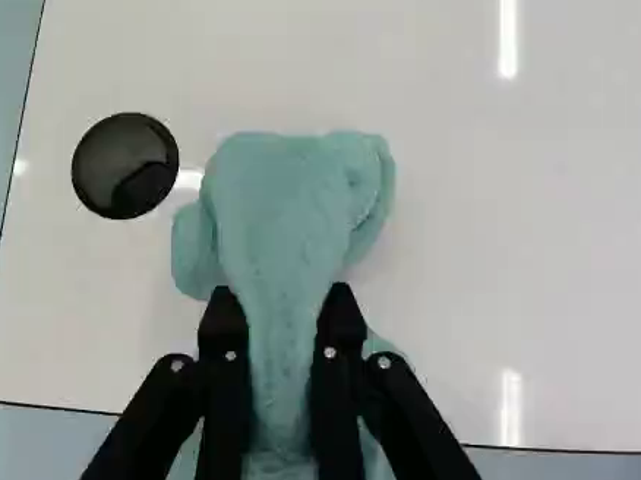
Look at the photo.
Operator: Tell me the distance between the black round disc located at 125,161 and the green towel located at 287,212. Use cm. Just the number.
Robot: 18.9
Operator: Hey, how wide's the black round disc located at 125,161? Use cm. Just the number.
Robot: 8.8
